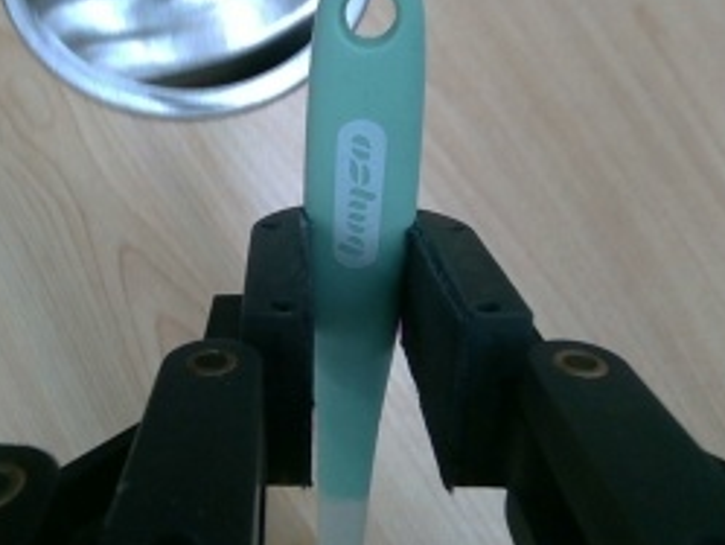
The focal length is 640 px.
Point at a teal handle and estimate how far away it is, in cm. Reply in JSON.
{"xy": [365, 109], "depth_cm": 8.9}
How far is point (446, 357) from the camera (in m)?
0.079
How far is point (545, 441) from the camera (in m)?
0.065
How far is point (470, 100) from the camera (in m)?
0.242
